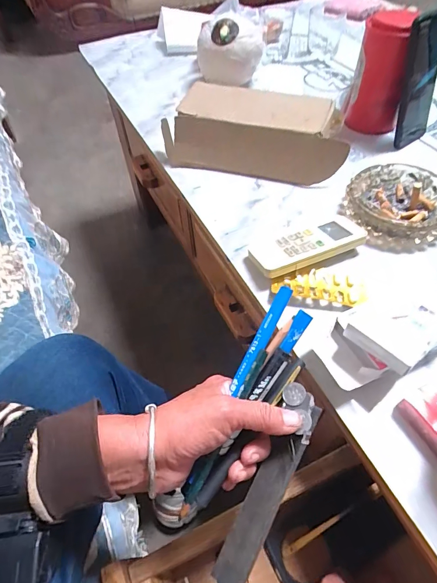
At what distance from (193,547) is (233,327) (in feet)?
0.95

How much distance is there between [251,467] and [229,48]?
710mm

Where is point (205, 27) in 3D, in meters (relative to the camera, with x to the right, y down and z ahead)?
(-0.025, -0.533, 0.726)

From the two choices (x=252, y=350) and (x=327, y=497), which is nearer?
(x=252, y=350)

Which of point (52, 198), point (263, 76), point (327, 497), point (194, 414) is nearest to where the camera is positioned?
point (194, 414)

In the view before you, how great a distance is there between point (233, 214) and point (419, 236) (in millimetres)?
225

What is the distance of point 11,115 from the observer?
1201 millimetres

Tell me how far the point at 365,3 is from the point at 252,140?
3.350 ft

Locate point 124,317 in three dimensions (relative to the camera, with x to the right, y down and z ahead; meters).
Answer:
(-0.269, 0.075, 1.038)

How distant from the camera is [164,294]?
1032 mm

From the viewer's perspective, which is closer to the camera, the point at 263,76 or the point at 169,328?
the point at 263,76

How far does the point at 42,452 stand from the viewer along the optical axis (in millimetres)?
254

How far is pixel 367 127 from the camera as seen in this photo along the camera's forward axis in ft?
2.03

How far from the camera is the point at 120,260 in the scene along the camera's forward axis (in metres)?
1.13

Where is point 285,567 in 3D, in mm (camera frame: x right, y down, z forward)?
(75, 312, 408)

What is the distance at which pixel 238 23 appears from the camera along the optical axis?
0.67m

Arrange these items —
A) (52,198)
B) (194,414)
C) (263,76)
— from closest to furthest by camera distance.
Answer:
(194,414) < (263,76) < (52,198)

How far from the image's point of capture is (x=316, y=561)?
40.5 centimetres

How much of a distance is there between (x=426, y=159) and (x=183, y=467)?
0.56 m

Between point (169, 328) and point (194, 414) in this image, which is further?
point (169, 328)

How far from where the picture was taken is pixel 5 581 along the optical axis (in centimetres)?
22.2

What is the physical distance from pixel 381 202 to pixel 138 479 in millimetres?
420

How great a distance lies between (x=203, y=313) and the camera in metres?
1.01
